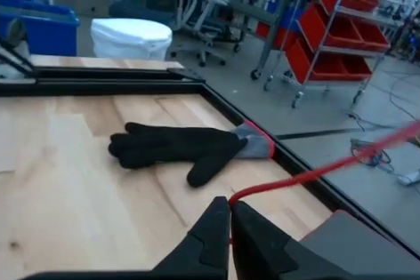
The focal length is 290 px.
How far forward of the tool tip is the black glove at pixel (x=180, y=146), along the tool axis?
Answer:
The black glove at pixel (x=180, y=146): 252 millimetres.
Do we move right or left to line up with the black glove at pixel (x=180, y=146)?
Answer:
The black glove at pixel (x=180, y=146)? left.
